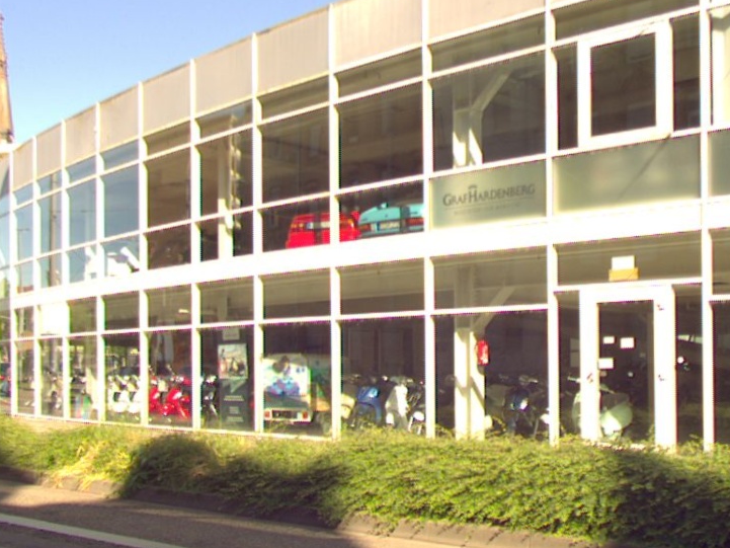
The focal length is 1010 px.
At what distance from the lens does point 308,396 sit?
1877 centimetres

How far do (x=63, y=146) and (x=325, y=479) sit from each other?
56.0ft

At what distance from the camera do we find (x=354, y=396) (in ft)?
61.0

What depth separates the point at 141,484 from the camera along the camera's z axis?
11321mm

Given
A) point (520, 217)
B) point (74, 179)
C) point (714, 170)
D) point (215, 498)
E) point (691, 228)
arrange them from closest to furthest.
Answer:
1. point (215, 498)
2. point (714, 170)
3. point (691, 228)
4. point (520, 217)
5. point (74, 179)

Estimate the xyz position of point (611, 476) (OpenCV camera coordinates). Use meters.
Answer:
(1.88, 1.50, 7.62)

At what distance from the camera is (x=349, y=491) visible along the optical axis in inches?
363

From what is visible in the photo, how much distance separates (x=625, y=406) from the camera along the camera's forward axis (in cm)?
1517

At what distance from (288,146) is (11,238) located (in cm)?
966

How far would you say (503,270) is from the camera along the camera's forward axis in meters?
15.5

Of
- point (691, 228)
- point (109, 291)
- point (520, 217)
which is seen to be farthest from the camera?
point (109, 291)

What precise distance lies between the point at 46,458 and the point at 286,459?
14.5ft

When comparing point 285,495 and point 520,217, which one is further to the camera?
point 520,217

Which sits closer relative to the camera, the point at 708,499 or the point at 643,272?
the point at 708,499

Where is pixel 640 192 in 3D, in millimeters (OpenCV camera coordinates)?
(3495, -995, 12894)

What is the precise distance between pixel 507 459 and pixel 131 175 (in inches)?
779

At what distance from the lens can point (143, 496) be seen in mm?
10911

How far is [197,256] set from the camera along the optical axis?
19.5m

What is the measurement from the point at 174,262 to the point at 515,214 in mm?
8375

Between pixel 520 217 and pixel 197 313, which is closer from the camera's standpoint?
pixel 520 217

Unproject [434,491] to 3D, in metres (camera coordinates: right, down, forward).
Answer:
(0.60, 1.82, 8.57)

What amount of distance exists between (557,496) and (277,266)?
10.3 m

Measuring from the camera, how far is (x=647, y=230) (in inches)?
529
